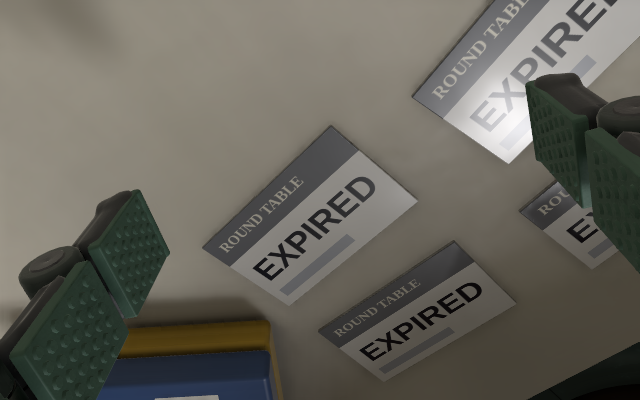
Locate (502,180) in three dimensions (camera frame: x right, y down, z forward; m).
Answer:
(0.079, -0.008, 0.257)

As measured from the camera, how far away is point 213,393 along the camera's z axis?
0.277 m

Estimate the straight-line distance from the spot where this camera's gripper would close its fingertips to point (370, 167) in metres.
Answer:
0.082

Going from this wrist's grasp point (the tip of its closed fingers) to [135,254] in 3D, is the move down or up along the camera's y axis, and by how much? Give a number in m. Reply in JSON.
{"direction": "down", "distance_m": 0.019}

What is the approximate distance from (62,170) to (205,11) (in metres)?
0.095

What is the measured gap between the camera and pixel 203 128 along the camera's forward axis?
241 millimetres

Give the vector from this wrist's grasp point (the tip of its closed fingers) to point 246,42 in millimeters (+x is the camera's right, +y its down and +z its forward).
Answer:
(-32, -55, 51)

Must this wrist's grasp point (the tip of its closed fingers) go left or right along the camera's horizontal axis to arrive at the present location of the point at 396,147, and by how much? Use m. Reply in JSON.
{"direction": "right", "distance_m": 0.028}

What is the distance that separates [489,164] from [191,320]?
165mm

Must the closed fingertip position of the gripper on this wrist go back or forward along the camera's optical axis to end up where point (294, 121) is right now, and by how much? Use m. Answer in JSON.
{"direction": "forward", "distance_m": 0.069}

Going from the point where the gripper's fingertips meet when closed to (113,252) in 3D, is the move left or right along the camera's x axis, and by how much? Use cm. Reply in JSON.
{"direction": "left", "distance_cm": 5.9}

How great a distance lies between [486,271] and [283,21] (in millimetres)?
153

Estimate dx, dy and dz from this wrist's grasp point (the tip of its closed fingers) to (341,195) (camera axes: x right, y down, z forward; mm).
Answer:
(5, 2, 87)

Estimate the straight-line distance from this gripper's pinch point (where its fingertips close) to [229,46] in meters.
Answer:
0.084

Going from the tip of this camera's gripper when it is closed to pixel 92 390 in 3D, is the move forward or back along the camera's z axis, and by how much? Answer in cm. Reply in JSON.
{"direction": "back", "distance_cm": 3.5}

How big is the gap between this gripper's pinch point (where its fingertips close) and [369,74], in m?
0.075

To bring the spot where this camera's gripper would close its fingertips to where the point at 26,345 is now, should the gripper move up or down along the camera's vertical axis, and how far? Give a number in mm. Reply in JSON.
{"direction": "down", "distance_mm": 33}

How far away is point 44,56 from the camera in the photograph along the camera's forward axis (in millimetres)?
223

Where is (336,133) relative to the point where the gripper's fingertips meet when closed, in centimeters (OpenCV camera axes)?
(0.3, -2.3, 7.0)

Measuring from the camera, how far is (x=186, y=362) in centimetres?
28.2
